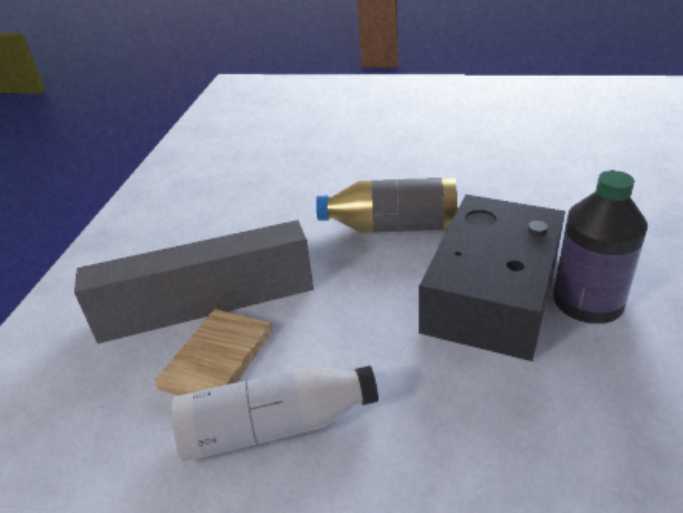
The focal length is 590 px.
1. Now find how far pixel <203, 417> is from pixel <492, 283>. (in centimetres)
26.4
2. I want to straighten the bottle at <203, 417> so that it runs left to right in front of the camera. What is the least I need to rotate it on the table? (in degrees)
12
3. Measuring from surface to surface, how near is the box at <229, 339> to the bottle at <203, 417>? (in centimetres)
0.9
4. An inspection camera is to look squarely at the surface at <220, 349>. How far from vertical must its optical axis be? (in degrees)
0
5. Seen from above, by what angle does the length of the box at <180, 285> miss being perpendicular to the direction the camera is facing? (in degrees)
16
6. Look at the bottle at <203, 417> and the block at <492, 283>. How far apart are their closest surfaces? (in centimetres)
7.9
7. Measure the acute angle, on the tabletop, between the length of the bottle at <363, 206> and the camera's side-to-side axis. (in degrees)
2
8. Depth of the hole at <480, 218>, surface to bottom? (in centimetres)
0.4
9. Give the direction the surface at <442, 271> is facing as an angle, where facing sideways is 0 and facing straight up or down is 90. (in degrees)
90
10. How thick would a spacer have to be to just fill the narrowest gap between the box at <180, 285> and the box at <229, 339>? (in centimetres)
0.6
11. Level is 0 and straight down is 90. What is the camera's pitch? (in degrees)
38
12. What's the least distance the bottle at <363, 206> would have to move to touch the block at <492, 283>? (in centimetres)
0.6
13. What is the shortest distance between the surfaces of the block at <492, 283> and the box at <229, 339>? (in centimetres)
14.1
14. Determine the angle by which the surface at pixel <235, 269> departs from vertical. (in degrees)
0
